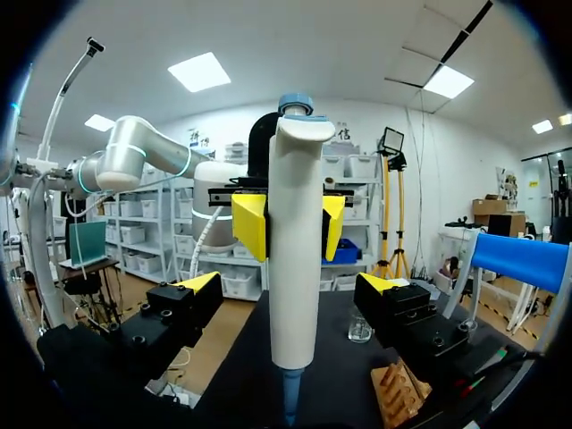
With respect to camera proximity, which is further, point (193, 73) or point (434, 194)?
point (434, 194)

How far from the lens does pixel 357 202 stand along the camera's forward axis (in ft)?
5.755

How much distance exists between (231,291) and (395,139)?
232.1 centimetres

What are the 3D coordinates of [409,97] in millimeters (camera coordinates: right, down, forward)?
(1708, -1580, 1936)

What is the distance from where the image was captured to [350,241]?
2087 millimetres

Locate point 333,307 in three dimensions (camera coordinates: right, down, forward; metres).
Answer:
(0.145, 0.323, 0.550)

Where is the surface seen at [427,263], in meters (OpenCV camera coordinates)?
(2.028, 0.800, 2.149)

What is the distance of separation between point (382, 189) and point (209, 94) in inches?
96.89

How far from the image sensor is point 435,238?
2141 mm

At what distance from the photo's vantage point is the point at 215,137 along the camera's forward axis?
8.125ft

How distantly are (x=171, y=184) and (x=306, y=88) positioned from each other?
2.106 metres

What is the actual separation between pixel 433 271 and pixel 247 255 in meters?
2.674

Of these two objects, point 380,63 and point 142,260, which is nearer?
point 380,63

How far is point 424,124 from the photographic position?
85.49 inches

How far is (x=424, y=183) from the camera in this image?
2.170 m

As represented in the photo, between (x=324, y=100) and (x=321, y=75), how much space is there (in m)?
0.532

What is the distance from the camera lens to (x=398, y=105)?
87.12 inches

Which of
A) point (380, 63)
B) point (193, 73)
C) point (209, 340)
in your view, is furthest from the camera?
point (193, 73)

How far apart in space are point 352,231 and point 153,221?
100.61 inches

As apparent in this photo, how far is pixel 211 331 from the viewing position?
1.313 meters

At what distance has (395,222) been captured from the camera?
7.137 feet

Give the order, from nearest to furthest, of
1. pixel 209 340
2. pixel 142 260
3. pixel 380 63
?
pixel 209 340 → pixel 380 63 → pixel 142 260

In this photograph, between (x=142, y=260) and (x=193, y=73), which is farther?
(x=142, y=260)
